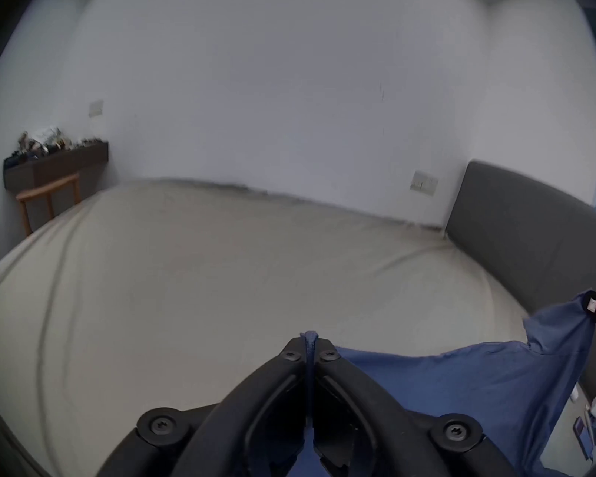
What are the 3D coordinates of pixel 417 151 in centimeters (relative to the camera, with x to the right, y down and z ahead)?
(65.1, -48.7, 97.9)

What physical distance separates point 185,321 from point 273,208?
0.659m

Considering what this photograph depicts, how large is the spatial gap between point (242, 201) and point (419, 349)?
2.792 ft

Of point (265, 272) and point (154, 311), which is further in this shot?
point (265, 272)

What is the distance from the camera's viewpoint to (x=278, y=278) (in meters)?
0.490

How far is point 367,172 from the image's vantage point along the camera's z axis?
1.049 m

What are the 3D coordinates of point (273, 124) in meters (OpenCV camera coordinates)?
(-0.127, -0.565, 0.951)

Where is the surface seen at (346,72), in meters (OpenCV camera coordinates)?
(0.222, -0.826, 0.816)

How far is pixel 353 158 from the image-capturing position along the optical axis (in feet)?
3.341

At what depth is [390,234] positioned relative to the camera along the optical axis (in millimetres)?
897

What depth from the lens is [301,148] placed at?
1006 millimetres

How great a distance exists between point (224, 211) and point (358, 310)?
2.013ft

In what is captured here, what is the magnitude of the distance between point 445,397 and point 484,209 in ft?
3.321

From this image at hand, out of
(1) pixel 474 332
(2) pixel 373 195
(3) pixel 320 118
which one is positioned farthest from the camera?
(2) pixel 373 195

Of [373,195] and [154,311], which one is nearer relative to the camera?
[154,311]

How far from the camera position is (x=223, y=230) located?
0.652 m

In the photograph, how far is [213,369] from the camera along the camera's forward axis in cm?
26.0

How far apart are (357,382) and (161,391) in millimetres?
298

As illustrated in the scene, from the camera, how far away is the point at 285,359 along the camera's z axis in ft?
0.277

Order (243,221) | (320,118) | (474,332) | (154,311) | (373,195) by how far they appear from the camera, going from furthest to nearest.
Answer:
1. (373,195)
2. (320,118)
3. (243,221)
4. (474,332)
5. (154,311)

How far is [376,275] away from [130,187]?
1250mm

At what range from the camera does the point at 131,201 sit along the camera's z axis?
0.742 m
